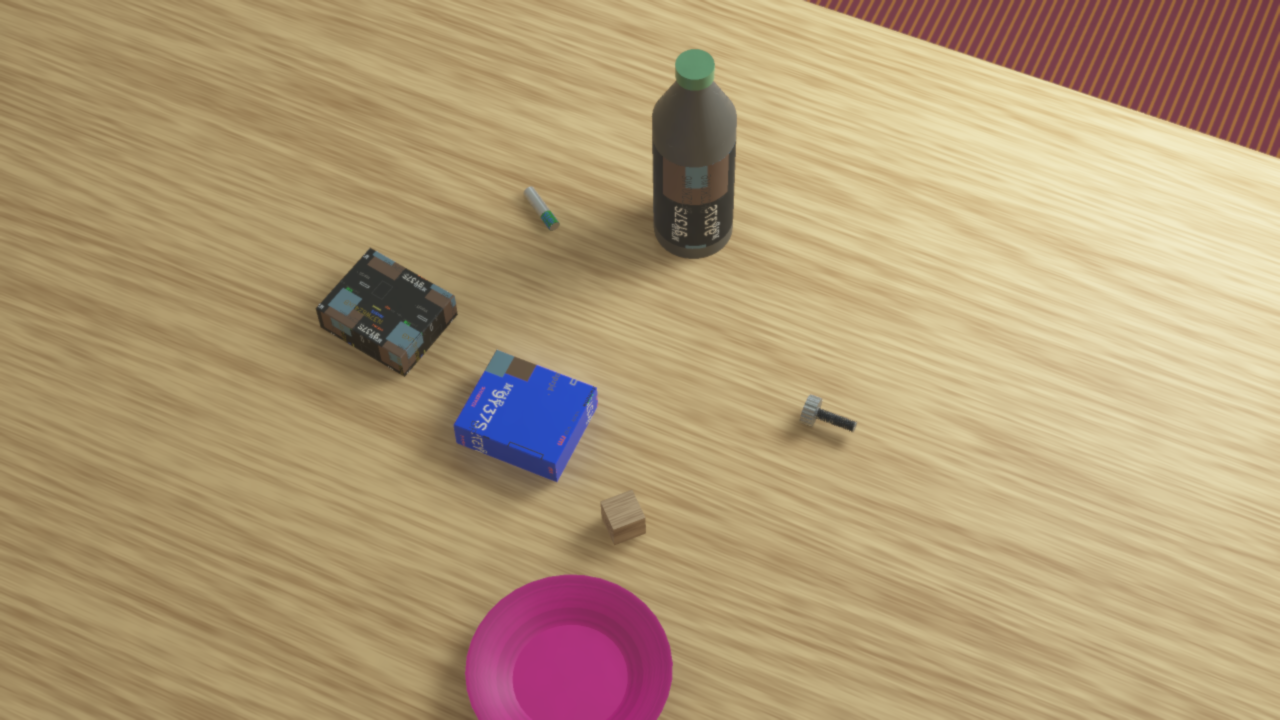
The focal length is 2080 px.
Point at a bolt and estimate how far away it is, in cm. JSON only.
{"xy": [823, 415], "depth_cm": 162.9}
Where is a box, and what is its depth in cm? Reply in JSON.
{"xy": [526, 415], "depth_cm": 161.7}
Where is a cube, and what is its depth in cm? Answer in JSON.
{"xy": [623, 517], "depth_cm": 157.2}
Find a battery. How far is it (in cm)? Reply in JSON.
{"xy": [541, 208], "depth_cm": 174.5}
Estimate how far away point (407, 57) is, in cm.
184.8
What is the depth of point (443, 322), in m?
1.684
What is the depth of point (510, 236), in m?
1.743
